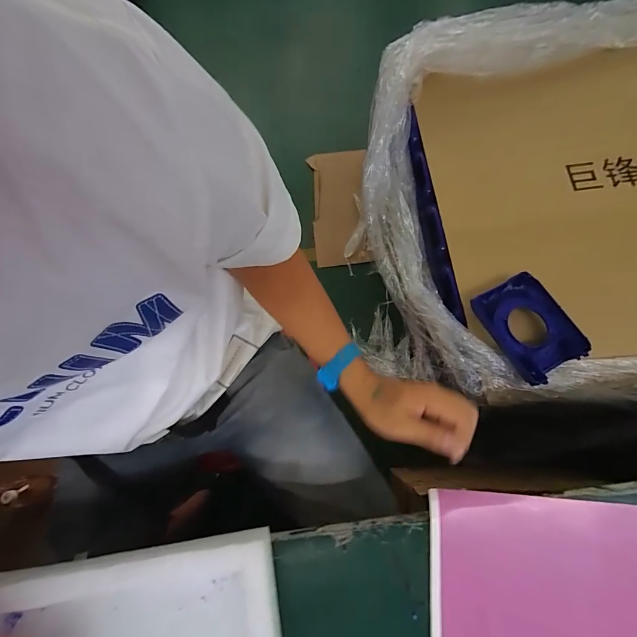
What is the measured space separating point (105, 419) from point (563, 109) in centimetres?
130.3

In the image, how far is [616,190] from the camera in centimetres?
88.8

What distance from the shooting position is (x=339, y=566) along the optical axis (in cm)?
34.9

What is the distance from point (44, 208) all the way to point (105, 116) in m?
0.050

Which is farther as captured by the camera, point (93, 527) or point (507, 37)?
point (507, 37)

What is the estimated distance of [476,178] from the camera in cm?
106.3

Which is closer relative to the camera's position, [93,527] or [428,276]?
[93,527]

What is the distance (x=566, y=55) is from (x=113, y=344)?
54.70 inches

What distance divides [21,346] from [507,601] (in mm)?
868

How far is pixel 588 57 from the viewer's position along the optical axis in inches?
37.78

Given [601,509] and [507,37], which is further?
[507,37]

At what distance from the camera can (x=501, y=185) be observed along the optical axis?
1.054 meters

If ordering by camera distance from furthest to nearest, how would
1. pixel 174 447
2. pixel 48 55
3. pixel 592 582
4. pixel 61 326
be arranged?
pixel 592 582
pixel 174 447
pixel 61 326
pixel 48 55

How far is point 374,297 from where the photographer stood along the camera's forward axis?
48.46 inches

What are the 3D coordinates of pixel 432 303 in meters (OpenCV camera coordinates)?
(0.267, -0.034, 0.785)

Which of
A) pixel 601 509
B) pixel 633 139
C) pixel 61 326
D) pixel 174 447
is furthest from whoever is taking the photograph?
pixel 633 139

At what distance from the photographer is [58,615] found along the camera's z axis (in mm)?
323

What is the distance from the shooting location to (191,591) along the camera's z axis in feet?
1.057

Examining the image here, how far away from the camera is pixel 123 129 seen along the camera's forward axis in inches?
6.08

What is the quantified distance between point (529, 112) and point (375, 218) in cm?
53.4

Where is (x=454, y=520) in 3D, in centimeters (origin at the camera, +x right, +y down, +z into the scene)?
(31.7, 47.3, 78.4)

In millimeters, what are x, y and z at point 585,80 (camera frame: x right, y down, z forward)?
(755, -673, 948)

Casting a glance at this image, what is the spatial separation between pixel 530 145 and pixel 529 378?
69.8 centimetres
